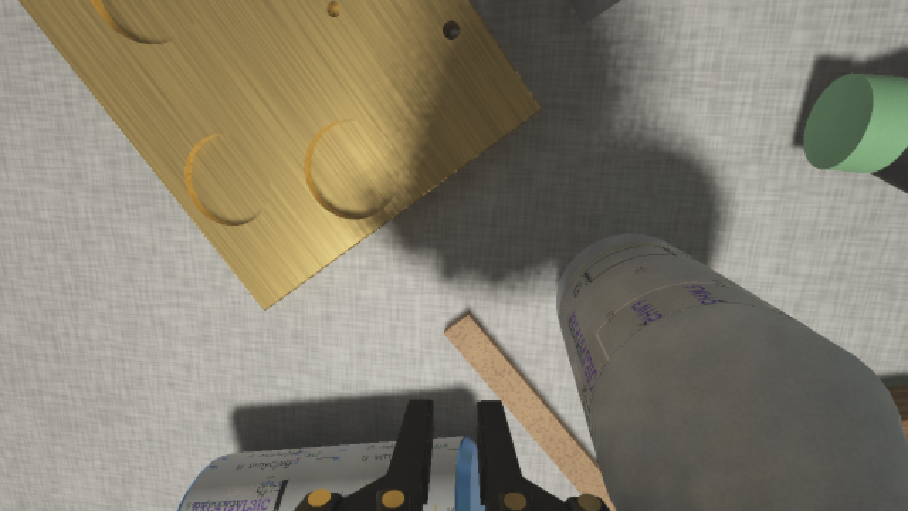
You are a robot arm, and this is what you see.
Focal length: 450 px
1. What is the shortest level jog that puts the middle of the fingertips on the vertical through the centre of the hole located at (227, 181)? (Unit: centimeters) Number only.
12.0
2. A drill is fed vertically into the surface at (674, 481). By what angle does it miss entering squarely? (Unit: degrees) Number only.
60
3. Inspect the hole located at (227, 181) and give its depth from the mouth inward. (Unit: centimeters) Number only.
0.4
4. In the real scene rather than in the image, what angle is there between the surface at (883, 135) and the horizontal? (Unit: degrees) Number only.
15
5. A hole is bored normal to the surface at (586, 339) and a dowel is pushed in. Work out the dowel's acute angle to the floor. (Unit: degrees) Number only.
0
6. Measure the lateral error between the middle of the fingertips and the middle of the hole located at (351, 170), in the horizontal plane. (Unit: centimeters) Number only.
8.4
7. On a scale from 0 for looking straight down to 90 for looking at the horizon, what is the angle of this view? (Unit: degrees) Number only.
15
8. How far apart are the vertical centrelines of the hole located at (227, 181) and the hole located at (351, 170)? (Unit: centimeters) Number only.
5.4
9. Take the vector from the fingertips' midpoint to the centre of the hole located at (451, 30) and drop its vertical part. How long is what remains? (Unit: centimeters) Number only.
11.8
